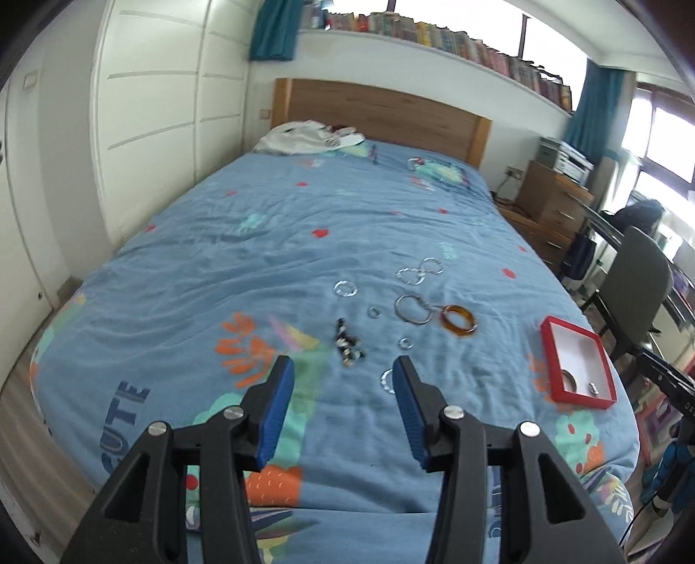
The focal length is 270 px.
How far does the camera sit from point [136, 179]? A rough figure will do. 81 centimetres.
distance from camera to point [261, 135]? A rough figure will do. 175 centimetres.
How much distance separates the camera from the bed at [261, 242]? A rough figure will do. 57 centimetres.
What is the depth value of point [474, 99]? A rough figure will do. 138 centimetres.
what is distance of point [282, 324] to the camera
A rough figure will do. 41 centimetres.
I want to know how far point [468, 356] is from the camera. A rough figure will do. 41 centimetres.
